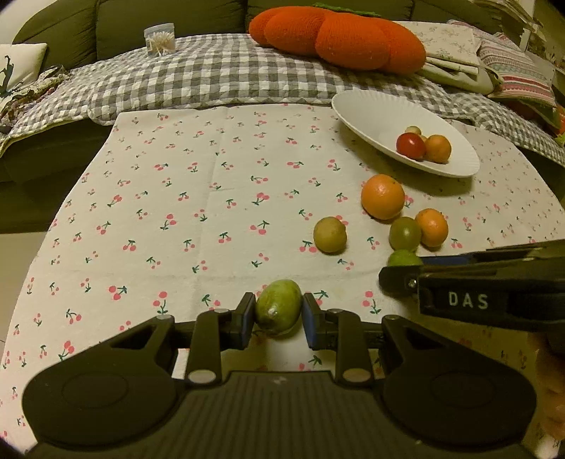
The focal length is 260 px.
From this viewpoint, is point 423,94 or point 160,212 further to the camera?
point 423,94

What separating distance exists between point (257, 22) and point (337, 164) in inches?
14.55

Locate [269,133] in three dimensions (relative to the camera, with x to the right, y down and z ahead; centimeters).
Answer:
(-1.3, -12.9, 31.1)

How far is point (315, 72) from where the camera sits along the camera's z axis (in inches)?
14.29

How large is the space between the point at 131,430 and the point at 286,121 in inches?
13.95

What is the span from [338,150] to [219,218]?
0.159 m

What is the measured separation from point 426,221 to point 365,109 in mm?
212

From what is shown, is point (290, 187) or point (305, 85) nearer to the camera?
point (290, 187)

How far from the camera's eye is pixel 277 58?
0.368 meters

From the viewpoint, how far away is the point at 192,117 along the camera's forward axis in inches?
13.46

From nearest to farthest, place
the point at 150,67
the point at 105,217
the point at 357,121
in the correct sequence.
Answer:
the point at 105,217 → the point at 357,121 → the point at 150,67

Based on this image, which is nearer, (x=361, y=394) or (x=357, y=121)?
(x=361, y=394)

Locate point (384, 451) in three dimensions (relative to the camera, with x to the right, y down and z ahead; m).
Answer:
(0.020, 0.041, 0.035)

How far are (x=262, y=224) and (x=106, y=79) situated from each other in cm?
42.2

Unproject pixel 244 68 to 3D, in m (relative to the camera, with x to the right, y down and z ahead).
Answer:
(-0.055, -0.264, 0.350)

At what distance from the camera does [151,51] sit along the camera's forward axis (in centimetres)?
41.4

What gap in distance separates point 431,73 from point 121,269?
2.401 ft

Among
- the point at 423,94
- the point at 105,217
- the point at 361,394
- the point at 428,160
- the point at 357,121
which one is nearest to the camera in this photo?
the point at 361,394

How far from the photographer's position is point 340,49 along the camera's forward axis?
323 millimetres

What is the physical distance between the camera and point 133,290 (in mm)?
171

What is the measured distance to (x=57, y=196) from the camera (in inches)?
17.51

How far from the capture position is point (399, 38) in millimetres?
324

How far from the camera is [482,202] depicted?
9.92 inches
